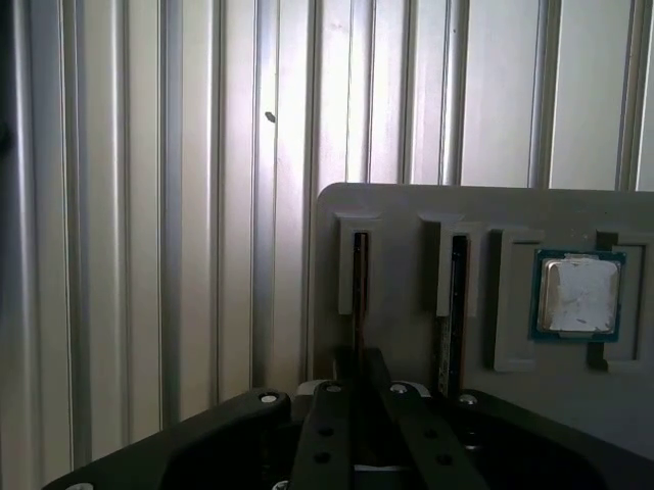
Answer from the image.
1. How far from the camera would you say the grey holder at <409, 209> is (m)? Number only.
0.165
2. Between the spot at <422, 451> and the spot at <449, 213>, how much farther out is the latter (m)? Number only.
0.084
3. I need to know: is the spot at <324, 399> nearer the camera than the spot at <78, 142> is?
yes
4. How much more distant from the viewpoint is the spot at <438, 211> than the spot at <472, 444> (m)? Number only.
0.060
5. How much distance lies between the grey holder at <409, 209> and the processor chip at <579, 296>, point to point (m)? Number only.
0.076
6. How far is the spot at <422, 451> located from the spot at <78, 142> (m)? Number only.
0.174
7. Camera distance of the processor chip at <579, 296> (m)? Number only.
0.159
